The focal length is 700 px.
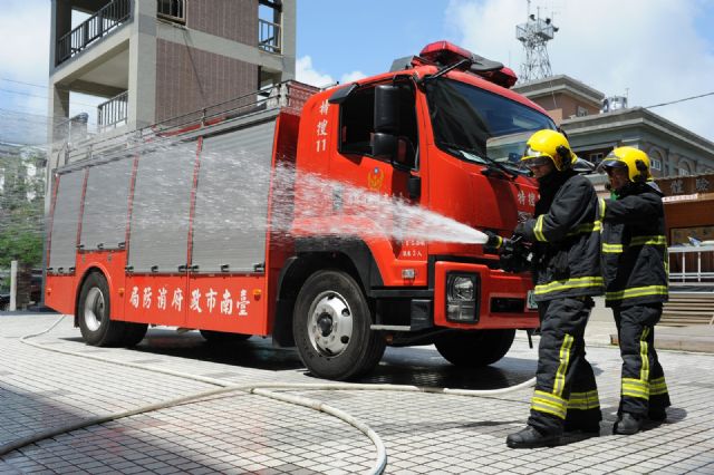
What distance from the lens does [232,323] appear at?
751cm

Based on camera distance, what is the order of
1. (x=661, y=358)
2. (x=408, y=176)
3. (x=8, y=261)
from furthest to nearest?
(x=8, y=261) > (x=661, y=358) > (x=408, y=176)

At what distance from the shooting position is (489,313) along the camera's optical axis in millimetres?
5730

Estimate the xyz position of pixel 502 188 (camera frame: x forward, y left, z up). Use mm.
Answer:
(5984, -1251, 417)

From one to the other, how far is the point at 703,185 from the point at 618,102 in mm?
8370

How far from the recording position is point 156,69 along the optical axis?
19.1 meters

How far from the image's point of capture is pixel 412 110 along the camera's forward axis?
6125mm

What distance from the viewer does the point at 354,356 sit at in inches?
247

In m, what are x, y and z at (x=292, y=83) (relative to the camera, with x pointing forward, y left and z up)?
(7.36, 0.68, 1.63)

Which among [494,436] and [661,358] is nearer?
[494,436]

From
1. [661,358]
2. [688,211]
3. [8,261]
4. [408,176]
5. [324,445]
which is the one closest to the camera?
[324,445]

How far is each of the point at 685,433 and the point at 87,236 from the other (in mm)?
8550

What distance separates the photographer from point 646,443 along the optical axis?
434 cm

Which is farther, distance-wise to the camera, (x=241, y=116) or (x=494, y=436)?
(x=241, y=116)

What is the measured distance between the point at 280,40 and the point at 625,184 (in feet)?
62.1

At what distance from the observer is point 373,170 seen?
6.24 m

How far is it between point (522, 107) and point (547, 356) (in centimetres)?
321

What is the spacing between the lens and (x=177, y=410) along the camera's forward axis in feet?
16.9

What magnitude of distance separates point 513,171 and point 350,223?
1524 millimetres

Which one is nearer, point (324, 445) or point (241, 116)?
point (324, 445)

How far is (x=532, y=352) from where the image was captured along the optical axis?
10156mm

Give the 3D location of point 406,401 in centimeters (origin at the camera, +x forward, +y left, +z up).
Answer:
(566, -40, -134)

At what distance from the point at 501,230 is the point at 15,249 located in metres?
25.5
